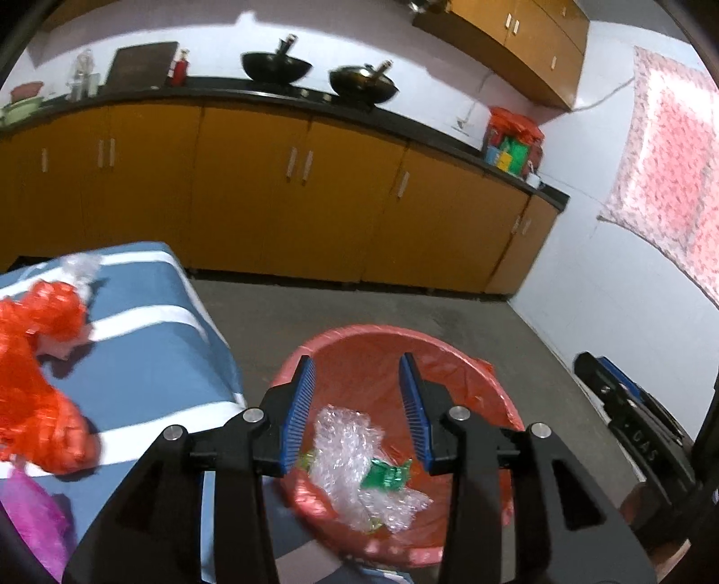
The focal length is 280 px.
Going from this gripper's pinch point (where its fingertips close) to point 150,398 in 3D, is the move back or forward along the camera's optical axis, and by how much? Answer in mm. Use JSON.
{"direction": "forward", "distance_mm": 36}

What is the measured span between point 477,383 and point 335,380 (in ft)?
0.608

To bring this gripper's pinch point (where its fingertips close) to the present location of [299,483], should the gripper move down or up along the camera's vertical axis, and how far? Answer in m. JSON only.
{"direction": "down", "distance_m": 0.100}

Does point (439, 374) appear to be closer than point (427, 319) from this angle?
Yes

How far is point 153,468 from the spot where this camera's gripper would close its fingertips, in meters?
0.101

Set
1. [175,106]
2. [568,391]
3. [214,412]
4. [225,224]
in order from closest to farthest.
[214,412] → [175,106] → [225,224] → [568,391]

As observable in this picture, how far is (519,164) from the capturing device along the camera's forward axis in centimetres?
144.1

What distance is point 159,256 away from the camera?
31.8 centimetres

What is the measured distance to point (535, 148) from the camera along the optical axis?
1.378m

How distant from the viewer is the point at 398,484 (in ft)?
1.026

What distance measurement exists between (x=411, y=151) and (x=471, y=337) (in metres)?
0.914

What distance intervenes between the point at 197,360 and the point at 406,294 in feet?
4.243

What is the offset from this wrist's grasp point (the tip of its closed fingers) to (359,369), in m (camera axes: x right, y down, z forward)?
(0.000, 0.066, 0.224)

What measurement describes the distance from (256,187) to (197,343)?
805 millimetres

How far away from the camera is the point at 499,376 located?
1.098 meters

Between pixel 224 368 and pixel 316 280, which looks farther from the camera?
pixel 316 280

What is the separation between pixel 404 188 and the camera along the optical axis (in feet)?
3.446

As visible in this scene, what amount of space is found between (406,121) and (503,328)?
1.329 m

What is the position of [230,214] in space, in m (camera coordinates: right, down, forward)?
(-0.477, -0.286, 0.921)

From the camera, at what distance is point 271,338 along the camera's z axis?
942mm

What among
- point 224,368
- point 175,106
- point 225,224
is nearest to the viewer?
point 224,368

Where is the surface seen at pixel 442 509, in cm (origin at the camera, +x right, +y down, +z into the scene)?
(10.8, 28.2, 26.6)

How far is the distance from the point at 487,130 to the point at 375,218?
3.770 feet

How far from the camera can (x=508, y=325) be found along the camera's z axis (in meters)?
1.509

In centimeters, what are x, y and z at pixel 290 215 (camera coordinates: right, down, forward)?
(-26.0, -28.8, 99.7)

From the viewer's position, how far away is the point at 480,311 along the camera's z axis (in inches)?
60.65
